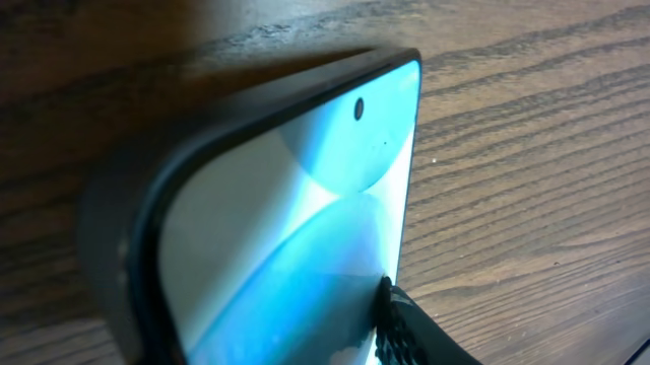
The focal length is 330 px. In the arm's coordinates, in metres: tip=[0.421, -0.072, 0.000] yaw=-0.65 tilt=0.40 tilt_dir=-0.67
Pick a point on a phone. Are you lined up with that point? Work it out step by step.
Phone: pixel (254, 223)
Where the gripper would land: (322, 299)
Gap right in the picture ≈ -0.020 m
Gap up in the picture ≈ 0.039 m
Picture right, in the arm's axes = (cos(yaw), sin(yaw)) = (cos(-0.65), sin(-0.65)) = (0.796, -0.605)
Picture up, in the arm's axes = (-sin(yaw), cos(yaw)) = (0.605, 0.796)
Move = gap right × picture right + gap up × picture up = -0.020 × (0.796, -0.605) + 0.039 × (0.605, 0.796) = (0.008, 0.043) m
Goal = tip + move = (0.421, -0.072) + (0.008, 0.043) = (0.429, -0.029) m
Distance to move = √(0.008² + 0.043²) = 0.044 m
Lined up (within 0.02 m)? 0.044 ≥ 0.02, so no
